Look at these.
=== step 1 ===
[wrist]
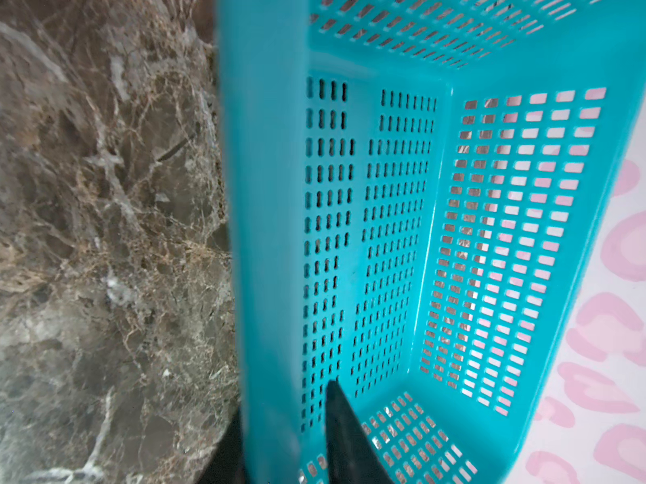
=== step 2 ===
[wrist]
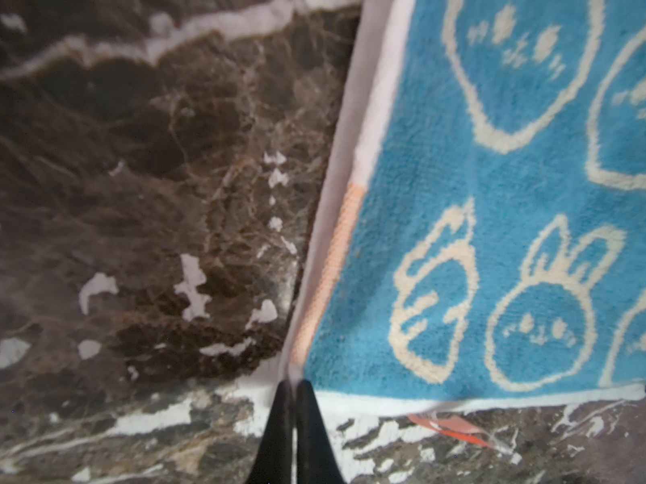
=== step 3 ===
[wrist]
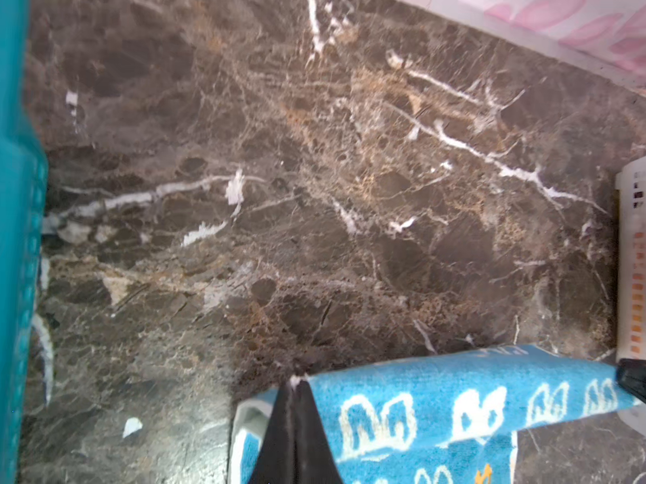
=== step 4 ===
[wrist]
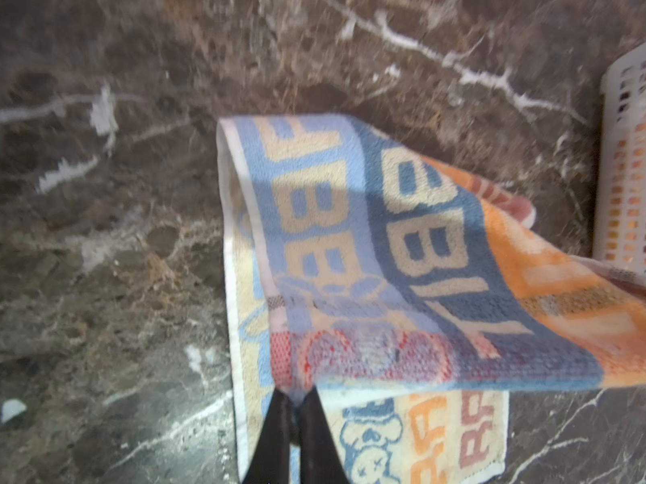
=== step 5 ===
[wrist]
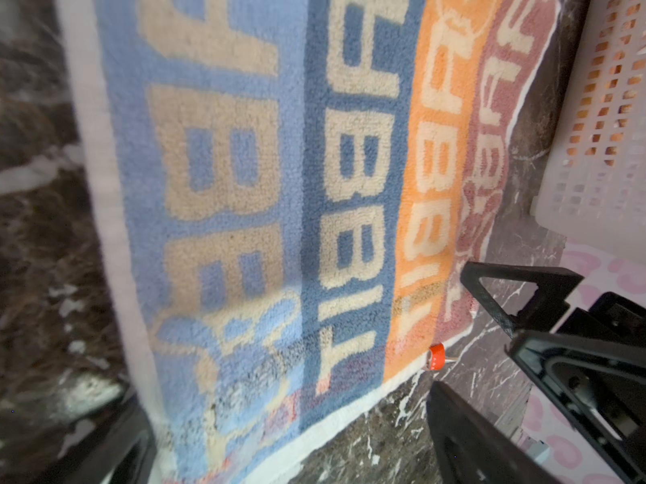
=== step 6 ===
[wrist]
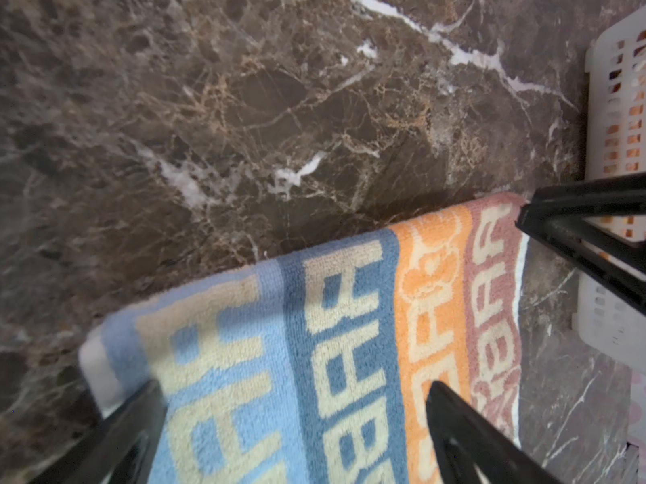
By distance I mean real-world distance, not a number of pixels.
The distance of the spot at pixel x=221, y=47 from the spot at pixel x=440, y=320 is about 17.3 centimetres.
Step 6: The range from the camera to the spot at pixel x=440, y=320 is 17.4 centimetres.
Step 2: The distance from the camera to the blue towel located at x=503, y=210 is 9.8 centimetres.
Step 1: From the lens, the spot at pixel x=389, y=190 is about 20.3 centimetres away.
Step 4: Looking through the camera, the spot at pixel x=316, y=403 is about 8.1 centimetres away.
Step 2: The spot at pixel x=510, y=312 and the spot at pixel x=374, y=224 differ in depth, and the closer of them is the spot at pixel x=374, y=224.
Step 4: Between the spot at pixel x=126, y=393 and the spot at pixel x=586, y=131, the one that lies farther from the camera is the spot at pixel x=586, y=131.
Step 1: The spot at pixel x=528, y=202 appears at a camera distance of 20.2 centimetres.
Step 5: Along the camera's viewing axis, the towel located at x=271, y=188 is 9.5 centimetres out.
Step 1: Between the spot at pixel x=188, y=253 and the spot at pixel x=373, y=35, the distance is 13.8 centimetres.
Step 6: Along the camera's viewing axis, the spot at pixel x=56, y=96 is 7.3 centimetres out.
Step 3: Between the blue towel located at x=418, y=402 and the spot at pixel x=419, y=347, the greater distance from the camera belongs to the spot at pixel x=419, y=347.
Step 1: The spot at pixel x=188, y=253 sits 14.0 centimetres from the camera.
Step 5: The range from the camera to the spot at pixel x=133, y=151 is 6.7 centimetres.
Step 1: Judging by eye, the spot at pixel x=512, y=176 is 20.4 centimetres from the camera.
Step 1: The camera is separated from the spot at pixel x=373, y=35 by 13.4 centimetres.
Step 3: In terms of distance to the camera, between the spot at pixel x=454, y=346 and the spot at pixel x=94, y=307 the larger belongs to the spot at pixel x=454, y=346.
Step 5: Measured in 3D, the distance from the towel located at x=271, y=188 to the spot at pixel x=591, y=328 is 24.8 centimetres.
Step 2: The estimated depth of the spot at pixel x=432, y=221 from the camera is 9.1 centimetres.
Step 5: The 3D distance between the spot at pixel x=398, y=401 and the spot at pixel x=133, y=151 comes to 23.7 centimetres.
